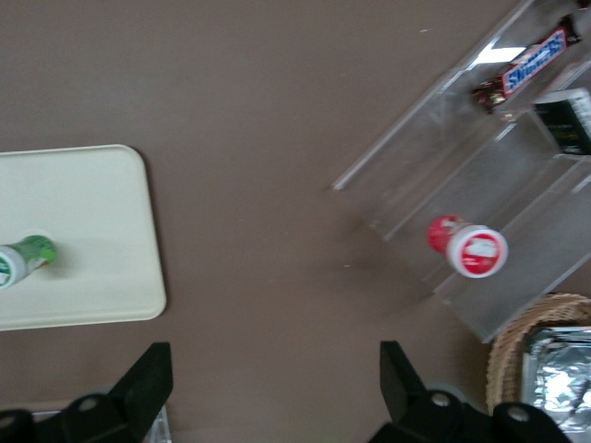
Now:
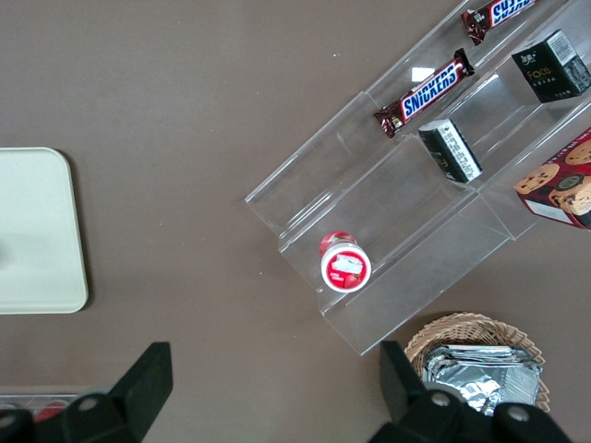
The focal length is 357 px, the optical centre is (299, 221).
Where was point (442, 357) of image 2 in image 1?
[549, 340]
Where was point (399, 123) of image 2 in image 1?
[500, 98]
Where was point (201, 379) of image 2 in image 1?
[285, 380]
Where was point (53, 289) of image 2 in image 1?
[127, 295]
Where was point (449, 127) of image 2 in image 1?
[581, 97]
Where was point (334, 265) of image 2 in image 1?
[468, 249]
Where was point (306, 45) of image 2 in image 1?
[394, 21]
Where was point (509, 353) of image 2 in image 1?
out of view
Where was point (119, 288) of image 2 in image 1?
[198, 290]
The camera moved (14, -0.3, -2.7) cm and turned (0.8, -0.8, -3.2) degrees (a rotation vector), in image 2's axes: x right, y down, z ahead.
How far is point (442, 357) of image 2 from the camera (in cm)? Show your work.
Same point in image 1: (549, 340)
Lens distortion: small
Without the rotation = (549, 340) rotated by (-0.8, 0.8, 3.2) degrees = (550, 361)
Disparity in x = 550 - 442 = 108 px
Pixels from centre = 550 - 299 = 251 px
Depth = (focal length · move right - pixels from centre · move ahead) / disparity = (357 · 14 - 251 · (-2.7)) / 108 = (4998 - (-677.7)) / 108 = 5675.7 / 108 = 52.6 cm
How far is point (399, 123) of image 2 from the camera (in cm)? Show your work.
Same point in image 1: (500, 98)
Lens distortion: small
Without the rotation = (500, 98) rotated by (-0.8, 0.8, 3.2) degrees = (512, 114)
Disparity in x = 512 - 399 = 113 px
Pixels from centre = 512 - 299 = 213 px
Depth = (focal length · move right - pixels from centre · move ahead) / disparity = (357 · 14 - 213 · (-2.7)) / 113 = (4998 - (-575.1)) / 113 = 5573.1 / 113 = 49.3 cm
